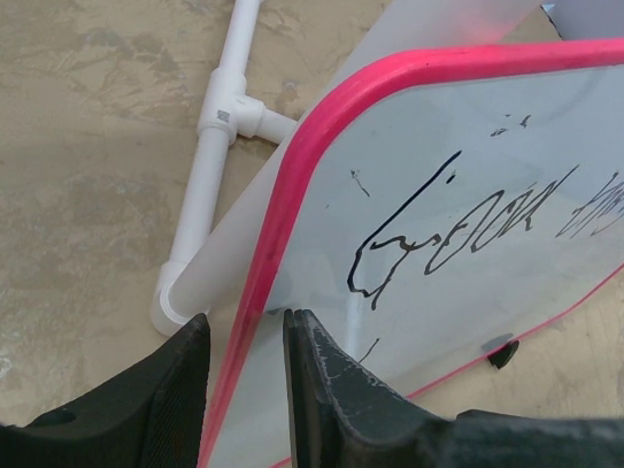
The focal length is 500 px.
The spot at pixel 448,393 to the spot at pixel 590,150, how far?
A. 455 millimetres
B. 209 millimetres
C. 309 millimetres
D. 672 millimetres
C
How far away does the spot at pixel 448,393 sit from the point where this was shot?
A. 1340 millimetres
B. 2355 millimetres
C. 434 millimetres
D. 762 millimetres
C
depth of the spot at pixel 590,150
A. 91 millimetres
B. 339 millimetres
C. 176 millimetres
C
